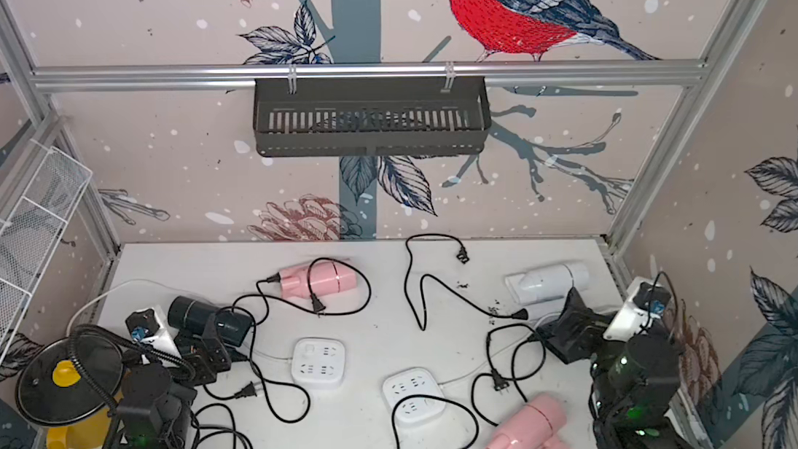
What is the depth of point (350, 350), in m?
1.04
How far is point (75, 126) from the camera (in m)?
1.04
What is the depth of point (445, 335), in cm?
107.1
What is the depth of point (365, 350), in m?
1.05
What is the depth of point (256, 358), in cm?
102.3
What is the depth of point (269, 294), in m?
1.11
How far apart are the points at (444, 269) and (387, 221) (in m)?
0.17
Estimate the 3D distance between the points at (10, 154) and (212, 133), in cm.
35.9
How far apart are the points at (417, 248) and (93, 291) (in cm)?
74.7
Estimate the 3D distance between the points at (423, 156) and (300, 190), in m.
0.28
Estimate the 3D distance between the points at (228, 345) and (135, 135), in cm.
45.9
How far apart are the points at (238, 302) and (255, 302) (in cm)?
4.8
